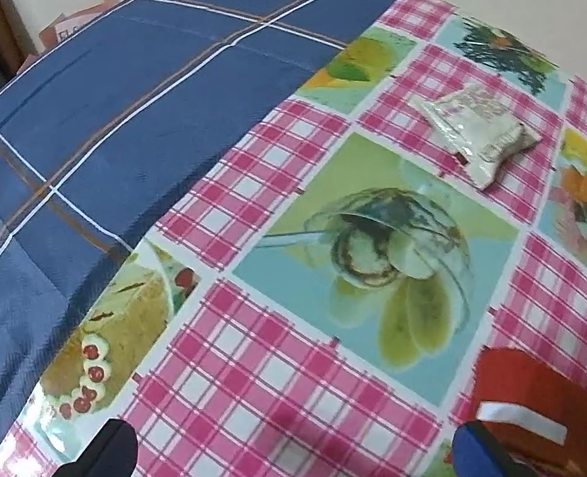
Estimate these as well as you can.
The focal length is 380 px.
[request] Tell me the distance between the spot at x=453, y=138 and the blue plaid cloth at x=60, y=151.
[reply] It's about 25.7 centimetres.
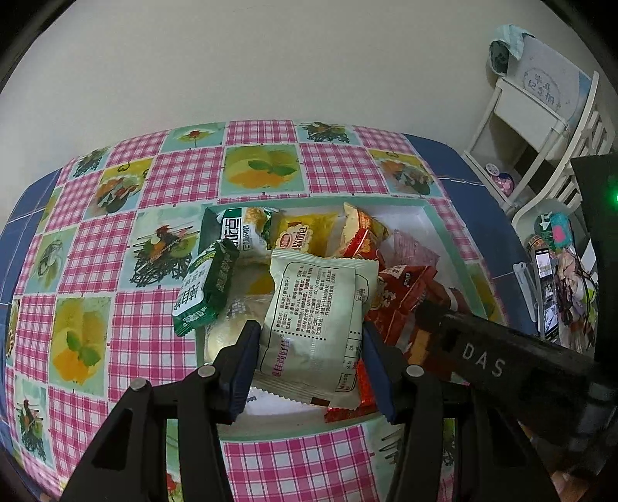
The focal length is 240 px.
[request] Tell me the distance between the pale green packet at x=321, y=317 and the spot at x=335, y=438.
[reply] It's about 13.6 centimetres.
